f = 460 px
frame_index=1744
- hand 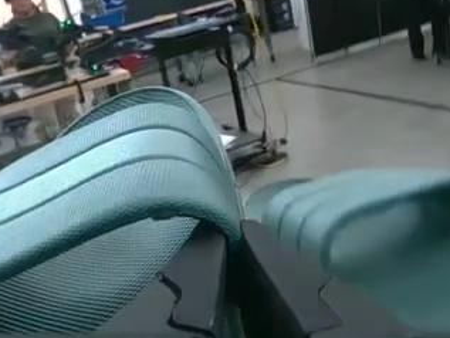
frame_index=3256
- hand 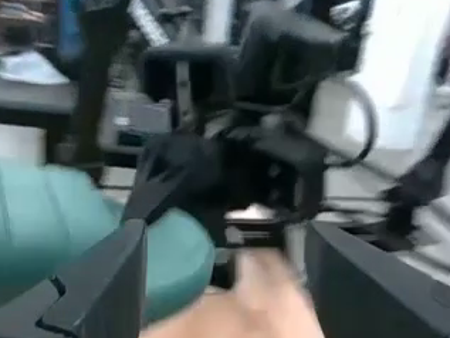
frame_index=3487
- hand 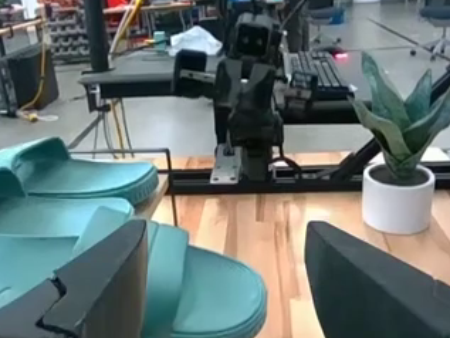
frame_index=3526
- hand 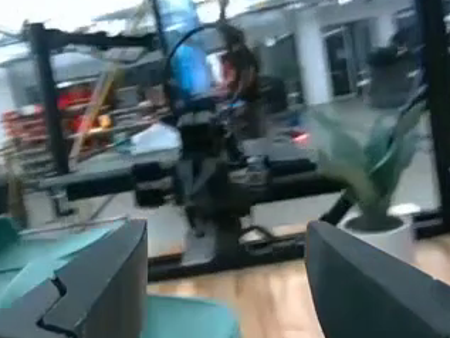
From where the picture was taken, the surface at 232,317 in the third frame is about 335 millimeters away.
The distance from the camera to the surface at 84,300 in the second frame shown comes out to 65 millimeters.
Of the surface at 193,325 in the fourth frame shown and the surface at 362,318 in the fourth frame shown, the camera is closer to the surface at 362,318 in the fourth frame shown.
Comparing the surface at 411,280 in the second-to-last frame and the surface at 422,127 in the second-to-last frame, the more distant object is the surface at 422,127 in the second-to-last frame.
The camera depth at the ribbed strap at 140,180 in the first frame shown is 102 millimeters.
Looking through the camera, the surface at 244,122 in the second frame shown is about 347 millimeters away.
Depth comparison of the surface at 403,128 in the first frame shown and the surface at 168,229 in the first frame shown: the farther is the surface at 403,128 in the first frame shown.
